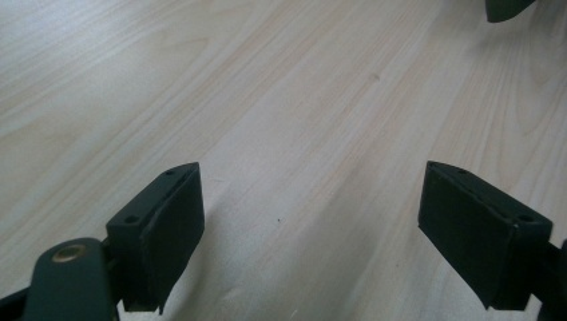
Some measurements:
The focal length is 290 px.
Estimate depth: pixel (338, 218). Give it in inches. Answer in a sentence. Along the camera's viewing axis, pixel (338, 218) is 4.7 inches out.
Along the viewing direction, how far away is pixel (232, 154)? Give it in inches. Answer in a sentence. The camera sees pixel (232, 154) at a depth of 5.0 inches.
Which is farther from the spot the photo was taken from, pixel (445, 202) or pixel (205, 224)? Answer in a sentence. Checking pixel (445, 202) against pixel (205, 224), the farther from the camera turns out to be pixel (205, 224).
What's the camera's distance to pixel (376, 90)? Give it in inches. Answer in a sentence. Along the camera's viewing axis, pixel (376, 90) is 6.1 inches out.
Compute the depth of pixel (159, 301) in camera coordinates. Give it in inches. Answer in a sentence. The depth of pixel (159, 301) is 2.6 inches.
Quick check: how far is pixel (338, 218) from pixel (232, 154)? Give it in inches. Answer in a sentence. As the crow flies, pixel (338, 218) to pixel (232, 154) is 2.1 inches.
